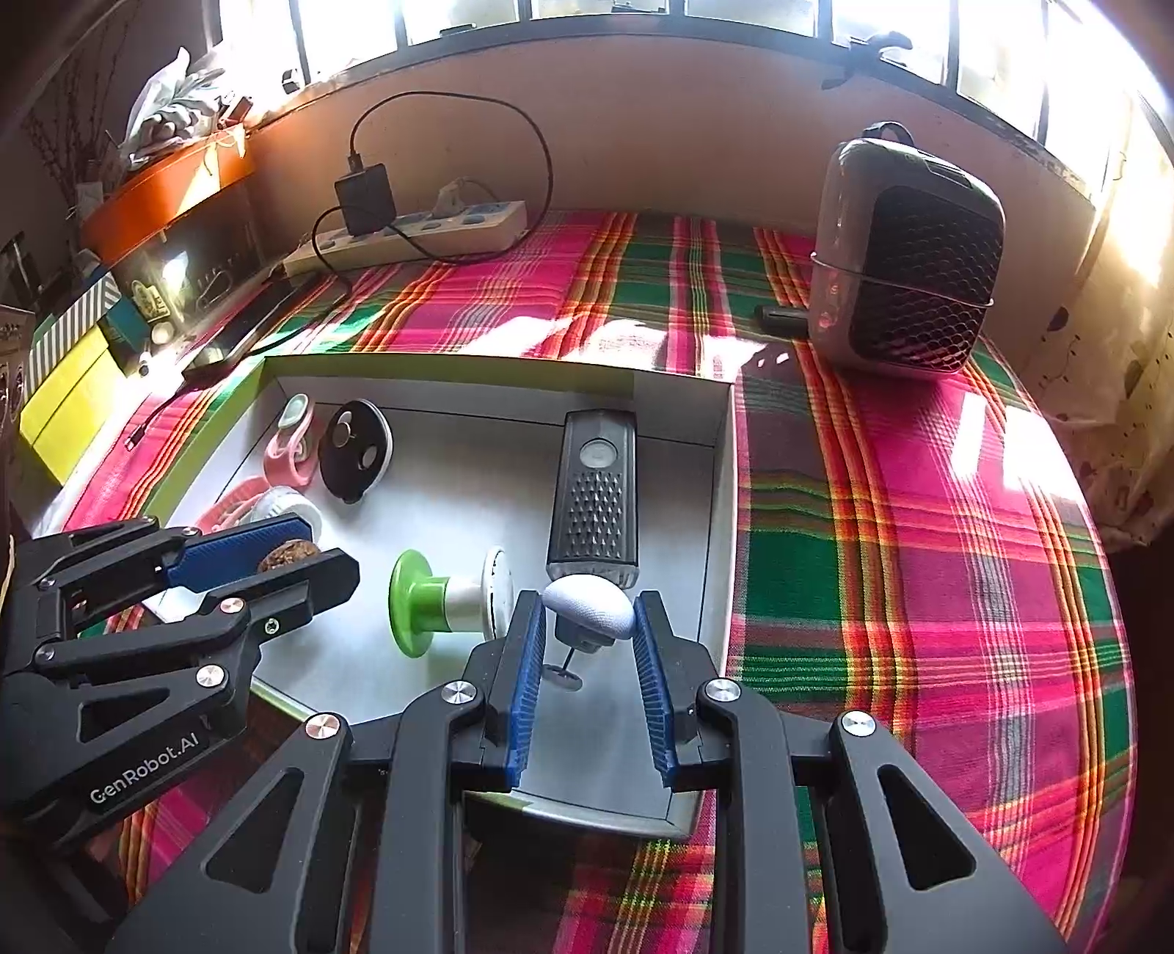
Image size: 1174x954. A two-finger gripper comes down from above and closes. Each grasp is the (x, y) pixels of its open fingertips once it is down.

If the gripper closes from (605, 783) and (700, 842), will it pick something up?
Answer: No

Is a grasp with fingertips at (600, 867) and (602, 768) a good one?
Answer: Yes

